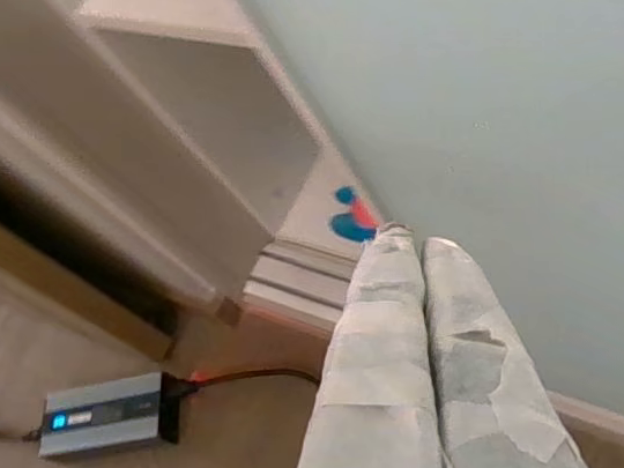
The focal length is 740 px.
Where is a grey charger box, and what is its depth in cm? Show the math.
Position in the image: (109, 415)
Edges: (106, 383), (114, 448)
Apparent size = √((114 − 106)² + (448 − 383)²) = 65 px
True size ≈ 10.6 cm
Depth = focal length × true size ÷ apparent size = 740 × 10.6 ÷ 65 = 120.7 cm
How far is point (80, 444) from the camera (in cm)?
114.7
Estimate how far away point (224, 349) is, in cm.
118.2
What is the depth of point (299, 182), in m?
1.140
